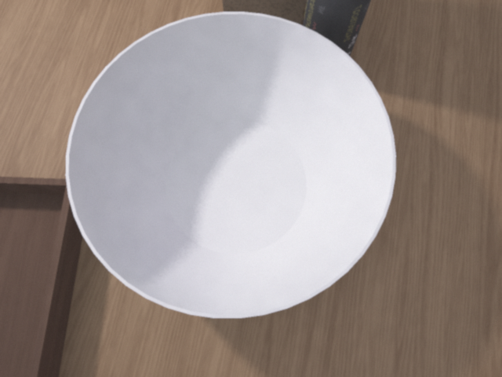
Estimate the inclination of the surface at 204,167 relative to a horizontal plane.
0°
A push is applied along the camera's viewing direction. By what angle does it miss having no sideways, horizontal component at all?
18°
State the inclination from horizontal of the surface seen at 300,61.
71°
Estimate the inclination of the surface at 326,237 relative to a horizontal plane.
51°
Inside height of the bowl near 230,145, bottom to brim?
86 millimetres
